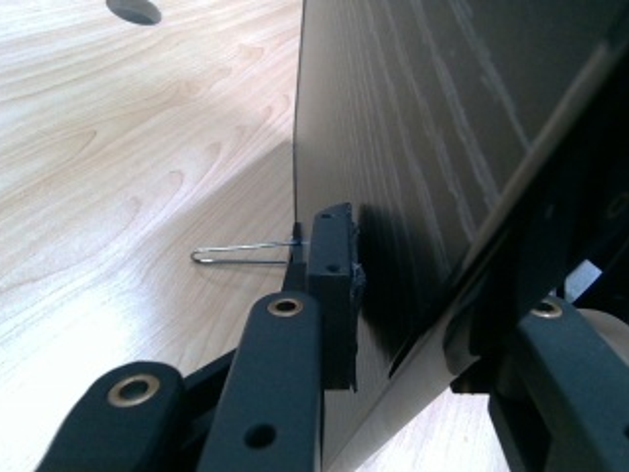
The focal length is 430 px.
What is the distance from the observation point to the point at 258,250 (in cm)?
31.9

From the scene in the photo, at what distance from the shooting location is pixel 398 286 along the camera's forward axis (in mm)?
81

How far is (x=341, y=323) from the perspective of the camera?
0.285 feet

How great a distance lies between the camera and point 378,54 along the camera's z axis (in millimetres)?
108

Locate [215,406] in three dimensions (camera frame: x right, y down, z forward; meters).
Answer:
(-0.016, 0.028, 0.071)

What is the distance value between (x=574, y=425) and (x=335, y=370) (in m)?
0.047

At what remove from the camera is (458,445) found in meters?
0.292

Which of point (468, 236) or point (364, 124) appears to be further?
point (364, 124)

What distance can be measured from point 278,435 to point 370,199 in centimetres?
6.9

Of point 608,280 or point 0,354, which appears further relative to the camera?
point 608,280

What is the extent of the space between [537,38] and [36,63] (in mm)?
391

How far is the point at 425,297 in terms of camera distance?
2.65 inches

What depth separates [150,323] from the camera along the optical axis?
0.847ft

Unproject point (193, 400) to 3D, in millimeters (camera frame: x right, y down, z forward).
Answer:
(-19, 26, 68)

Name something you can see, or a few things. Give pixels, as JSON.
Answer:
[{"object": "small bent wire clip", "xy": [234, 254]}]

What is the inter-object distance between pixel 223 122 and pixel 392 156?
31.9 cm

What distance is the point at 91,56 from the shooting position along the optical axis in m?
0.365

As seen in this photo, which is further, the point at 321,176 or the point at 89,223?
the point at 89,223
